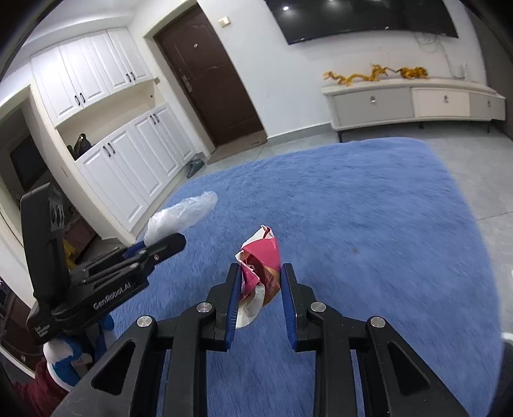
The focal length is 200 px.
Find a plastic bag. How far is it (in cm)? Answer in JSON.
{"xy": [175, 219], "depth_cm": 17.3}
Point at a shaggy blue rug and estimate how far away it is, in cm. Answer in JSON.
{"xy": [373, 225], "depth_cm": 18.2}
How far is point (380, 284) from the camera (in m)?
0.138
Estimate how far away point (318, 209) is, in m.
0.233
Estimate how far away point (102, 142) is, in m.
1.279
